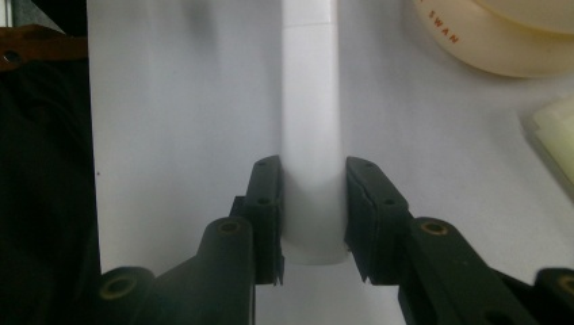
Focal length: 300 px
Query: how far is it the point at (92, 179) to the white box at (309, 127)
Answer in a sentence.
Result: The distance from the point at (92, 179) to the white box at (309, 127) is 23.4 cm.
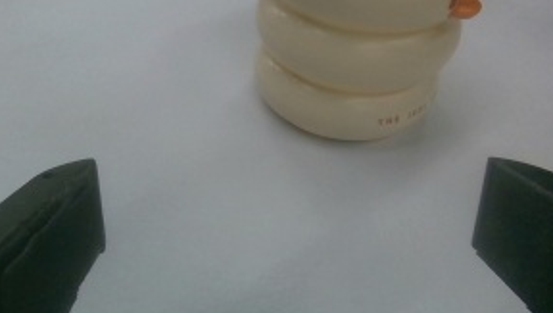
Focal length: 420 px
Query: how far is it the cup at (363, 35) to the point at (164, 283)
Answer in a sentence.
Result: The distance from the cup at (363, 35) to the point at (164, 283) is 13.2 cm.
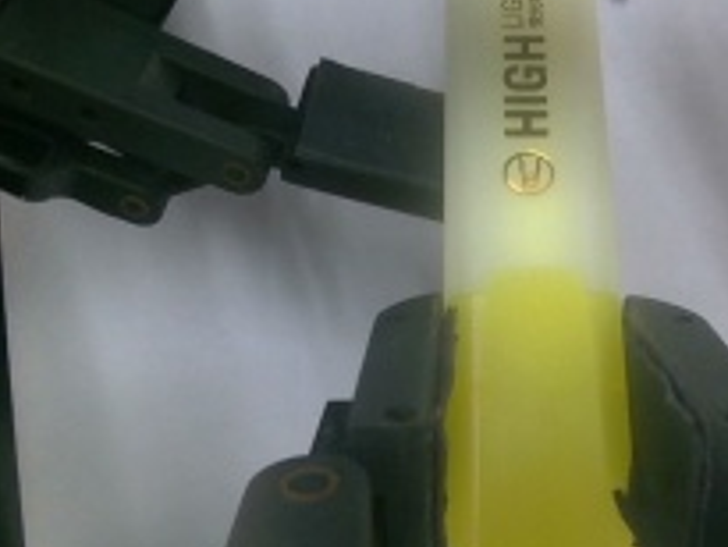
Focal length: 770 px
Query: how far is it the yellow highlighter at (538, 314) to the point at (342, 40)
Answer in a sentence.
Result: The distance from the yellow highlighter at (538, 314) to the point at (342, 40) is 12.6 cm.
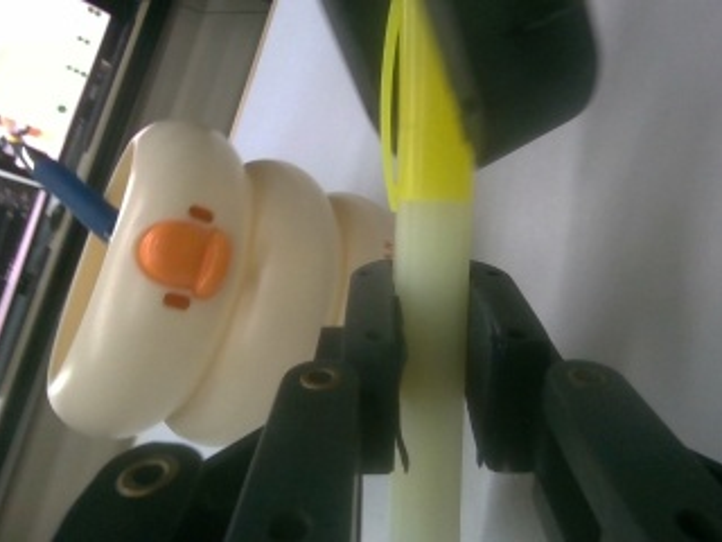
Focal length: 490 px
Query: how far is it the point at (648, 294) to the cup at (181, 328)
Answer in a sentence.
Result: The distance from the point at (648, 294) to the cup at (181, 328) is 11.4 cm.
